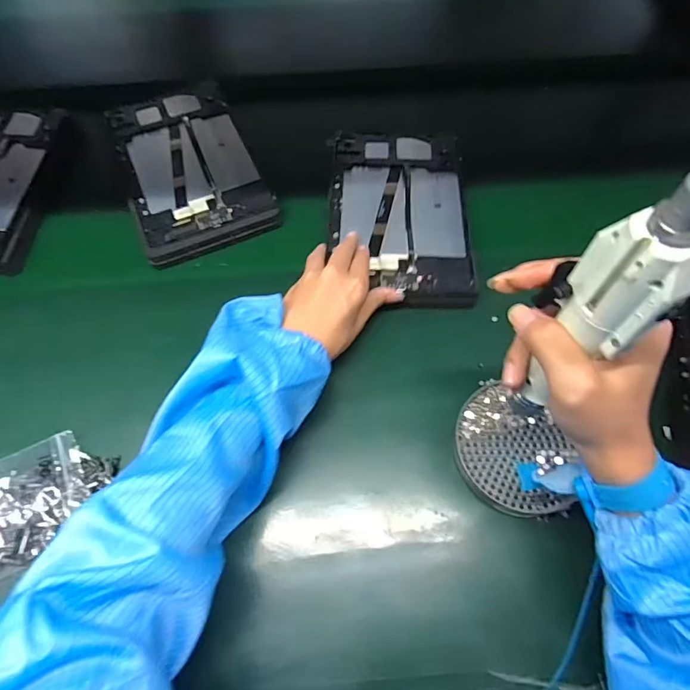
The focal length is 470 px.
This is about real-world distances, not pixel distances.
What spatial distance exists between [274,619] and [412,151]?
513mm

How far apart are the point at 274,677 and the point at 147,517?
17.3 cm

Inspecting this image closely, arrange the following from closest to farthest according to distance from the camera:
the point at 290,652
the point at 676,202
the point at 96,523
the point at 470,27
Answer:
the point at 676,202 < the point at 96,523 < the point at 290,652 < the point at 470,27

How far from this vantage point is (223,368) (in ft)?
1.10

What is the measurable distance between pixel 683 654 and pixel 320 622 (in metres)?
0.24

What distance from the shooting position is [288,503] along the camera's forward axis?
40.1 centimetres

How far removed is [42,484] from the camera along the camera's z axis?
398 mm

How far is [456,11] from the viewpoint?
42.52 inches

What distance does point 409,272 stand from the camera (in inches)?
18.71

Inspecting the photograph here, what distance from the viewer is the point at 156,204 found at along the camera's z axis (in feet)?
1.76

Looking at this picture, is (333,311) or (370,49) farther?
(370,49)

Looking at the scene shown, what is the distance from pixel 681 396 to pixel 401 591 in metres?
0.30

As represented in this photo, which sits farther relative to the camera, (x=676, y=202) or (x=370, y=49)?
(x=370, y=49)

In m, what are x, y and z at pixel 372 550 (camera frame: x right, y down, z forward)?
(0.022, 0.169, 0.384)

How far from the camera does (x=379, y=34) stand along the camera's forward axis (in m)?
1.16

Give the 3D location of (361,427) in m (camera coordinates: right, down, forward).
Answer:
(0.016, 0.075, 0.427)

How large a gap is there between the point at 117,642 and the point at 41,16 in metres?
1.53

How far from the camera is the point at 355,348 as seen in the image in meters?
0.46

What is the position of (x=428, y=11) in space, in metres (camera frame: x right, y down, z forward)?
(0.196, -0.780, 1.093)

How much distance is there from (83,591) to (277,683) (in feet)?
0.62

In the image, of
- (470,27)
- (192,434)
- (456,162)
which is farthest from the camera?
(470,27)

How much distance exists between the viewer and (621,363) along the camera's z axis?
24.9 cm

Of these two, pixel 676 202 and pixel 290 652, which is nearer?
pixel 676 202
